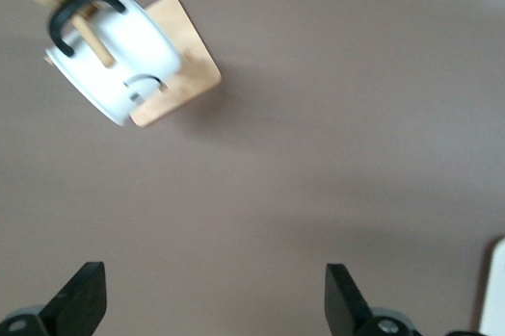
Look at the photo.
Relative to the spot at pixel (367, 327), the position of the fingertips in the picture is higher.
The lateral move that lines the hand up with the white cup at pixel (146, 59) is 7.1 centimetres to the left.
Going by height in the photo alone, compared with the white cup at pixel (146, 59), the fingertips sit lower.
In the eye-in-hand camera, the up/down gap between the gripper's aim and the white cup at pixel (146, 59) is 12.1 centimetres up.
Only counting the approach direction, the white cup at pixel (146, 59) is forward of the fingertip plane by 17.6 centimetres.
